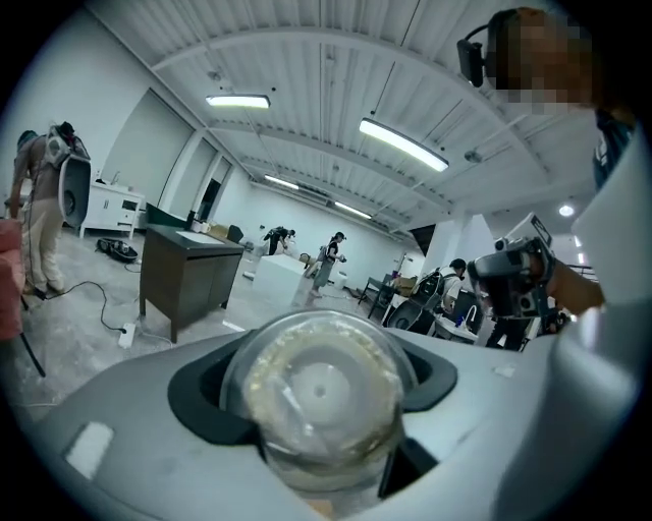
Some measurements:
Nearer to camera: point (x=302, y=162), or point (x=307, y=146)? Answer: Point (x=307, y=146) is closer to the camera.
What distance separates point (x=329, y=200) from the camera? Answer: Looks like 4.77 m.
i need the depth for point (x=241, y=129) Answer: Looks like 2.42 m.
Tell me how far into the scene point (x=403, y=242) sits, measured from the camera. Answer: The camera is 4.97 m from point (x=403, y=242).
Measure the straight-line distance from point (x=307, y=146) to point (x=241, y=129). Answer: My estimate is 1.53 m.
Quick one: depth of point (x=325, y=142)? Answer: About 2.44 m from the camera.
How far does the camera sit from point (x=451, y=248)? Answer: I'd estimate 2.21 m.
